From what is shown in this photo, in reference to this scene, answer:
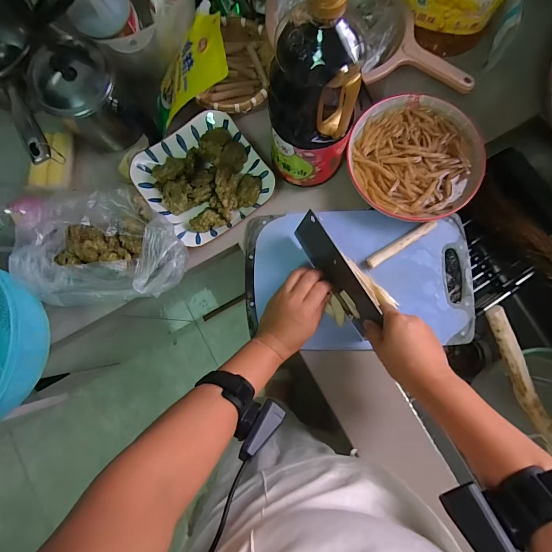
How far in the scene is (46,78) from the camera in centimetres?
48.1

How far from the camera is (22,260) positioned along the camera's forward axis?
0.455 metres

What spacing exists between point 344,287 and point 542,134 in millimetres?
442

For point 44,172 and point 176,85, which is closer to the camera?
point 176,85

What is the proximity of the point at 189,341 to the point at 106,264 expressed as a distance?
88.6cm

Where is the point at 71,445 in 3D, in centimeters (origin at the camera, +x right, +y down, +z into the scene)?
(-70.9, 59.0, 116.2)

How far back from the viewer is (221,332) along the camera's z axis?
1313 millimetres

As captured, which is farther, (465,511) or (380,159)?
(380,159)

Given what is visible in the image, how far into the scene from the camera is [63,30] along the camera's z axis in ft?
1.611

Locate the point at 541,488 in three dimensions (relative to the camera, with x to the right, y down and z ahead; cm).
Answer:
(21.7, 17.4, 27.3)

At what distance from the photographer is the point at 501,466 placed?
293 millimetres

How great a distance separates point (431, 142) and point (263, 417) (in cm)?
47.8

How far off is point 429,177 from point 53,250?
578 millimetres

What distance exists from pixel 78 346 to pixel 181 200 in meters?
0.793

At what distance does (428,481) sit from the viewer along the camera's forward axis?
476 mm

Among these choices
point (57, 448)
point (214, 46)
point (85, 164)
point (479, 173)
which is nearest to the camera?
point (214, 46)

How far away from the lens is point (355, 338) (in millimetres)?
498

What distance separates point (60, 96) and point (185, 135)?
17.8 cm

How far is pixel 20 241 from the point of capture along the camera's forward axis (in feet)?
1.503

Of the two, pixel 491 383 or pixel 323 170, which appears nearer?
pixel 323 170

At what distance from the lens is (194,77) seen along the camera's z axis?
0.465 metres

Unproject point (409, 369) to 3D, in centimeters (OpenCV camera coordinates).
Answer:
(14.8, 10.4, 37.2)

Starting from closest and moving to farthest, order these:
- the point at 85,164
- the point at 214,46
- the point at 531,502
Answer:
1. the point at 531,502
2. the point at 214,46
3. the point at 85,164
